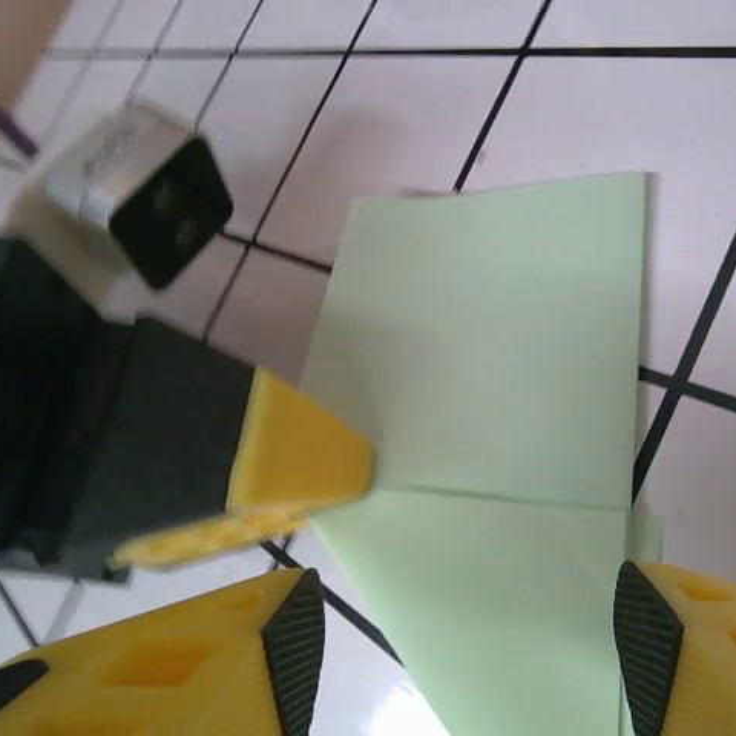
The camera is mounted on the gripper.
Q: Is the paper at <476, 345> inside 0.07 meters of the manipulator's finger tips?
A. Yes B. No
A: B
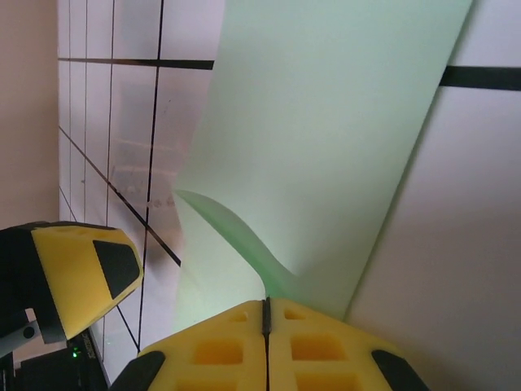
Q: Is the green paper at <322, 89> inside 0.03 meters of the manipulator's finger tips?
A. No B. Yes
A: A
